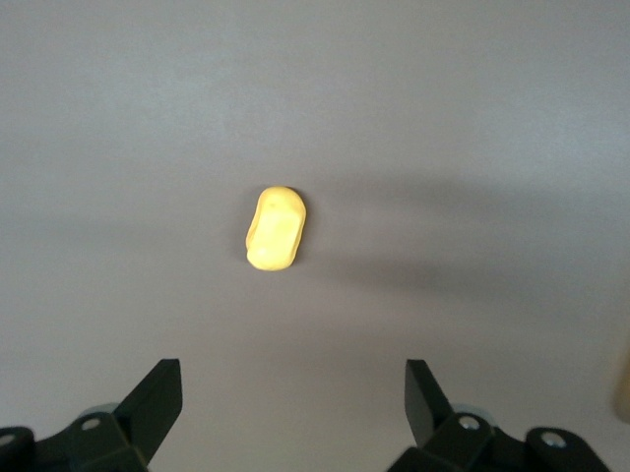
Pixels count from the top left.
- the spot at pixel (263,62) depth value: 15.1 inches
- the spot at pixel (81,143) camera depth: 16.0 inches
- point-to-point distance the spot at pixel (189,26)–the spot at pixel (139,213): 8.0 inches
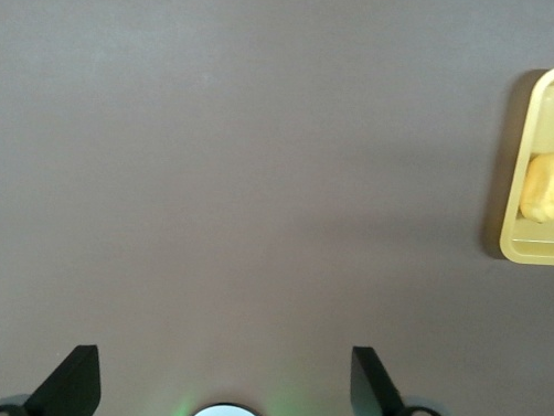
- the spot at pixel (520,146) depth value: 22.7 inches
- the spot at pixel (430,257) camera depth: 24.6 inches
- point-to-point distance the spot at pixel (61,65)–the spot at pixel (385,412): 23.3 inches
